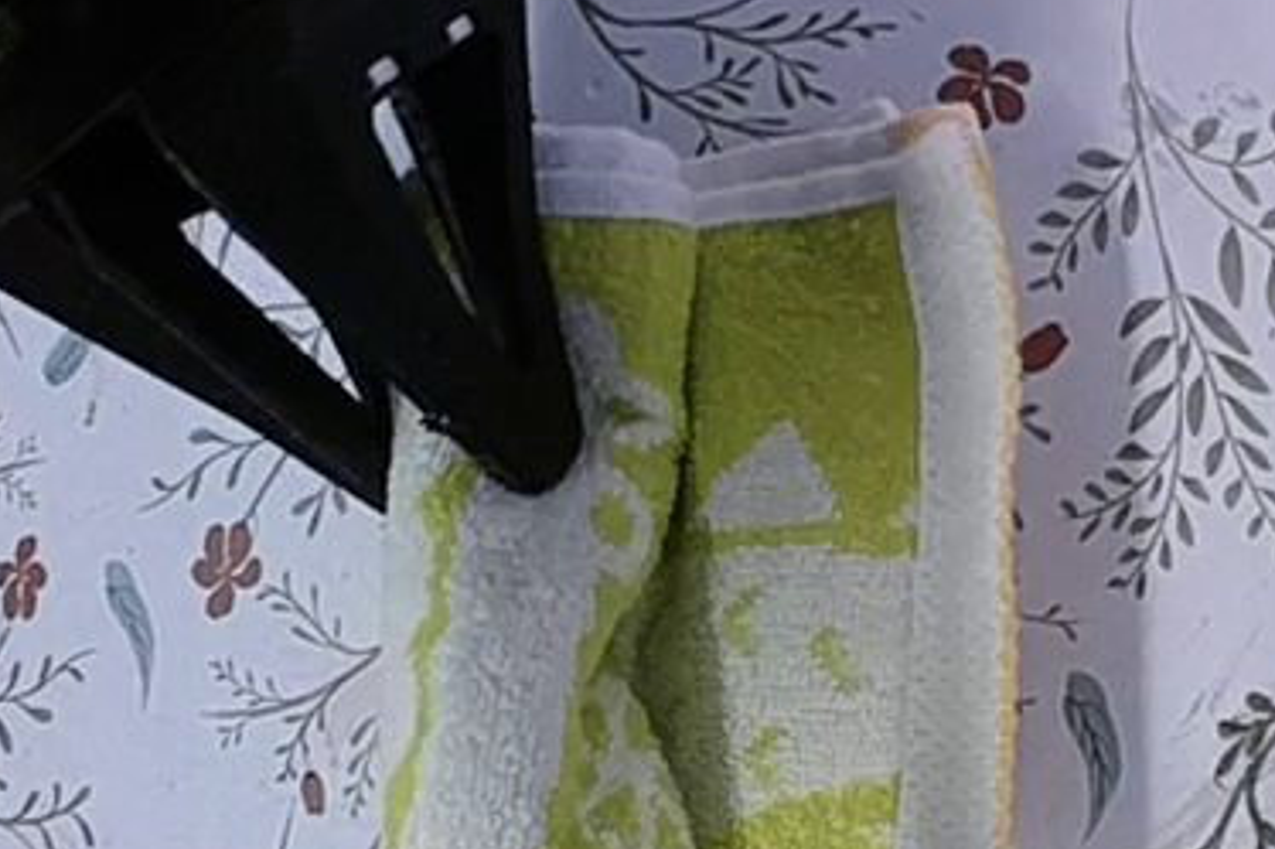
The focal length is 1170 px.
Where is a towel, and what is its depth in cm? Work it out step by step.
Location: (703, 707)
Opposite edges: (390, 538), (1010, 538)
Size in pixels = 1010 − 390 = 620 px
Actual size ≈ 8.5 cm
Depth = focal length × actual size ÷ size in pixels = 1170 × 8.5 ÷ 620 = 16.0 cm
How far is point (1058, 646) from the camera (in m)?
0.17
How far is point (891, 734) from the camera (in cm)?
15.0
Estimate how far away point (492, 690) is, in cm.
14.4
